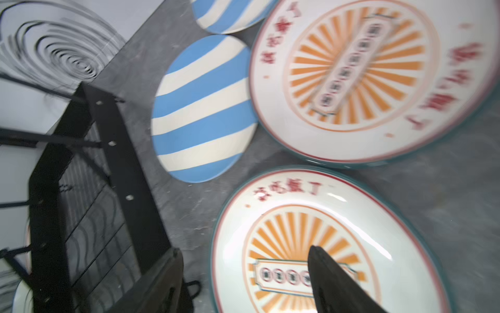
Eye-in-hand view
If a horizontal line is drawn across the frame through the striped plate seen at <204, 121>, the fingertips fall below it.
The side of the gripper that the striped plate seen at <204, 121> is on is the left.
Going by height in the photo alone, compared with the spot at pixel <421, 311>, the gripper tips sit higher.
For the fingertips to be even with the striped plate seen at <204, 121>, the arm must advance 0.187 meters.
